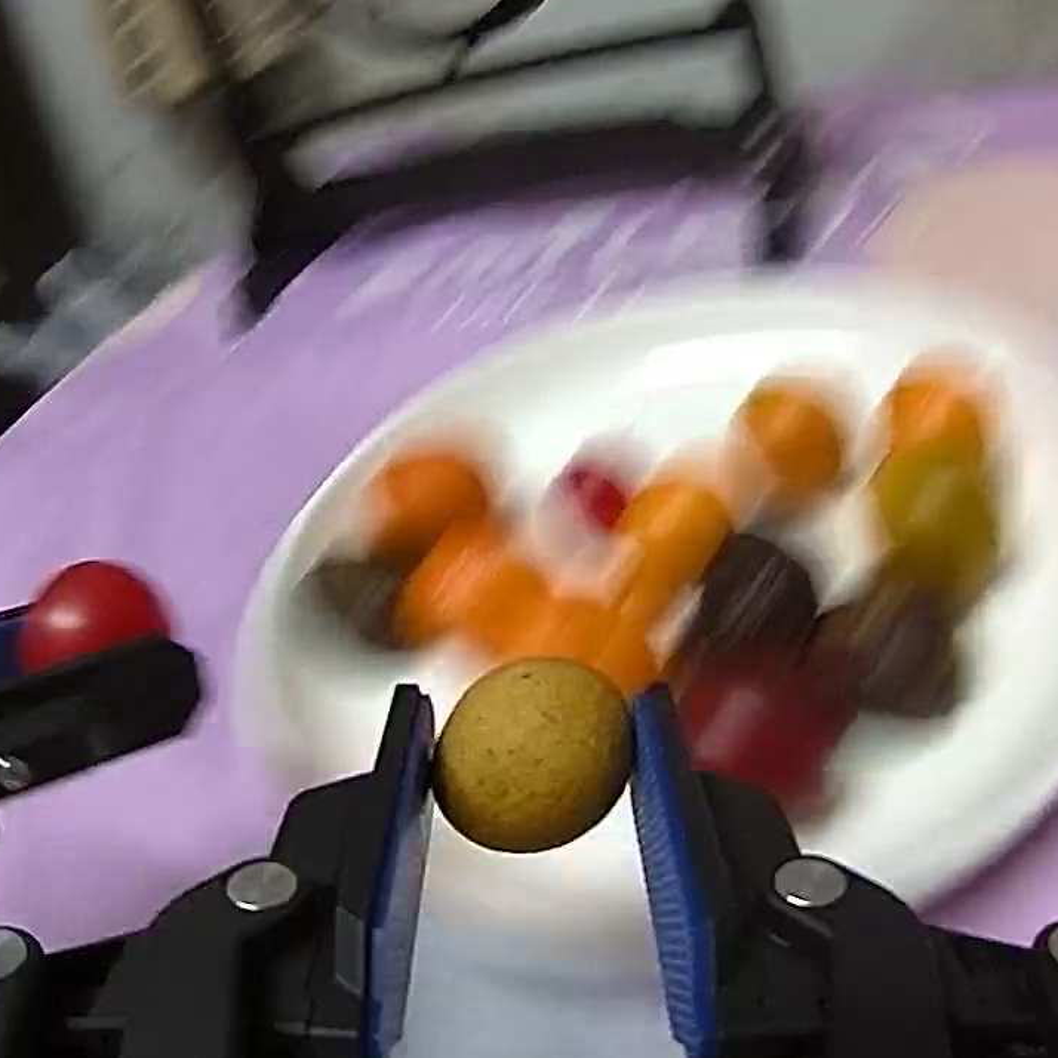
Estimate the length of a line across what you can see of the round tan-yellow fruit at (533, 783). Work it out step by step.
True size ≈ 2.5 cm
Endpoints: (533, 658), (533, 854)
Size in pixels = 854 - 658 = 196 px
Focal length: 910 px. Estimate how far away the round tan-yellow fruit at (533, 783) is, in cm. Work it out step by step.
Depth = focal length × true size / size in pixels = 910 × 2.5 / 196 = 11.6 cm
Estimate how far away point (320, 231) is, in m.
0.58
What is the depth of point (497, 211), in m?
0.55
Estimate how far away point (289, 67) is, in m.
1.20
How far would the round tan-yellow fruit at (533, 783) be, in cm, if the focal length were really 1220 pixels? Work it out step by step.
Depth = focal length × true size / size in pixels = 1220 × 2.5 / 196 = 15.6 cm
